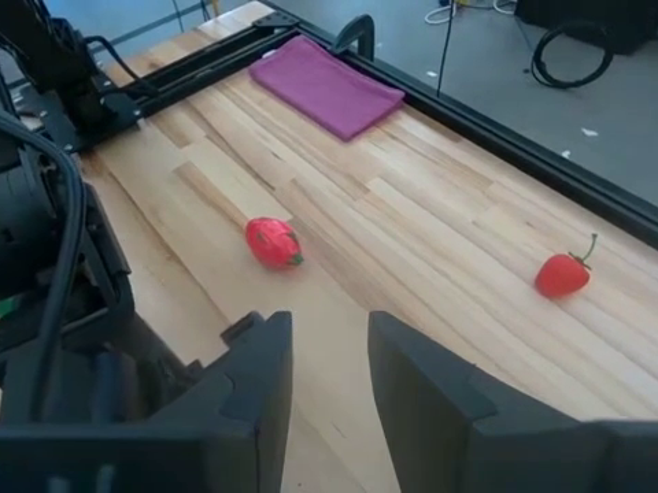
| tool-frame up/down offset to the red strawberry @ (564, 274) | down: 11.6 centimetres |
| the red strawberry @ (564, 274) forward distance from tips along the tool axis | 29.2 centimetres |
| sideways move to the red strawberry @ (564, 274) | right: 24.7 centimetres |
